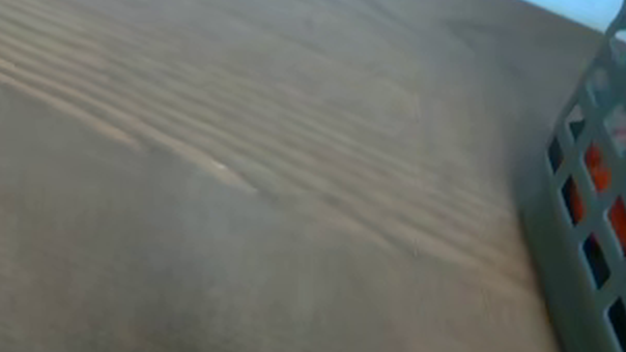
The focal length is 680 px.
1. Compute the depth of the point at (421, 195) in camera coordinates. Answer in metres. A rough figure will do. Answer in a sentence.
From the viewpoint of this photo, the point at (421, 195) is 0.37 metres away.
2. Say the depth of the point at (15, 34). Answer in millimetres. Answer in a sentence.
The distance between the lens and the point at (15, 34) is 357 millimetres.
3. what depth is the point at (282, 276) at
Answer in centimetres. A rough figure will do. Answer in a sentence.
The point at (282, 276) sits 30 centimetres from the camera.
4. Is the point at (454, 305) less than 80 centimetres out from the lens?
yes
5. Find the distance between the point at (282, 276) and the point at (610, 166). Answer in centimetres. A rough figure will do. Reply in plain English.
Straight-line distance, the point at (282, 276) to the point at (610, 166): 15 centimetres.
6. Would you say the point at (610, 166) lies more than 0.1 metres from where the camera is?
yes
